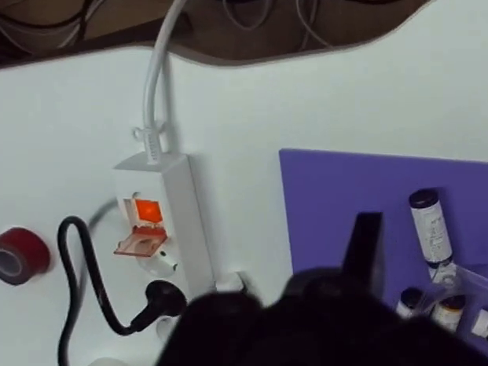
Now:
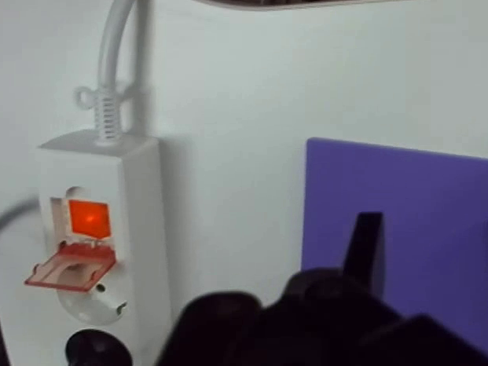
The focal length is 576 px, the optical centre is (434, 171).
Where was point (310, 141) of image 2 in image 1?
[281, 151]
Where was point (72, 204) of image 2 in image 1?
[137, 202]
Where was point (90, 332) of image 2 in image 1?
[159, 282]
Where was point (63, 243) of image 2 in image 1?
[135, 227]
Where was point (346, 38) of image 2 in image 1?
[294, 83]
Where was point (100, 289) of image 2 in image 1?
[163, 254]
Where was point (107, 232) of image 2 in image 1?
[160, 219]
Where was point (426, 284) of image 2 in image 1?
hidden
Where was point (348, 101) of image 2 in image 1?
[301, 123]
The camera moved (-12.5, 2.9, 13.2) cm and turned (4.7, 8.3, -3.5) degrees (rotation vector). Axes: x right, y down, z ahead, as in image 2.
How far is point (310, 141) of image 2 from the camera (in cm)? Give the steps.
In image 1: (281, 151)
Lens distortion: small
Corrected for the turn = (281, 151) rotated by (-4.7, -8.3, 3.5) degrees = (188, 186)
Shift in x = 188 - 310 = -122 px
Pixels from centre = 188 - 434 = -246 px
Depth = (focal length * move right - pixels from centre * move ahead) / shift = (576 * (-12.5) - (-246) * 13.2) / (-122) = (-7200 - (-3247.2)) / (-122) = -3952.8 / (-122) = 32.4 cm
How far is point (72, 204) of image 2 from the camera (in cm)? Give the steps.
In image 1: (137, 202)
Lens distortion: small
Corrected for the turn = (137, 202) rotated by (-4.7, -8.3, 3.5) degrees = (16, 232)
Shift in x = 16 - 72 = -56 px
Pixels from centre = 16 - 434 = -418 px
Depth = (focal length * move right - pixels from centre * move ahead) / shift = (576 * (-12.5) - (-418) * 13.2) / (-56) = (-7200 - (-5517.6)) / (-56) = -1682.4 / (-56) = 30.0 cm
